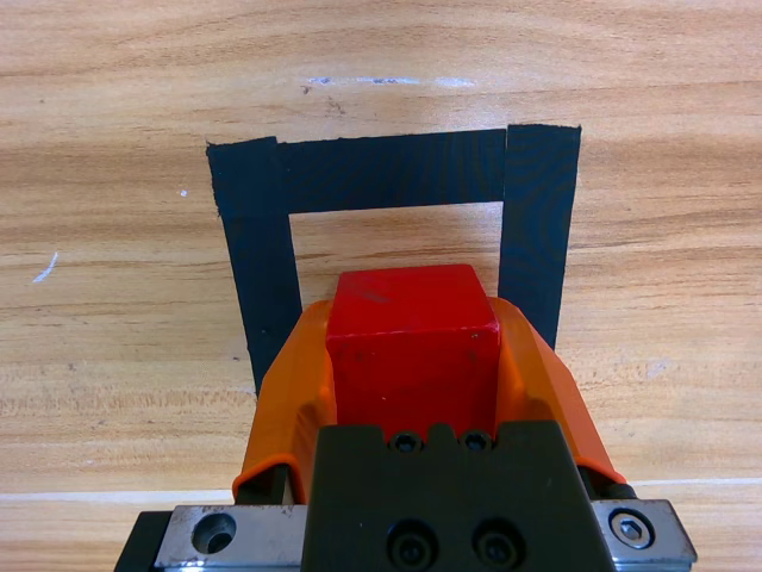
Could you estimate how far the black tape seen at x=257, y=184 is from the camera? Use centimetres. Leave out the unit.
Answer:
13.4
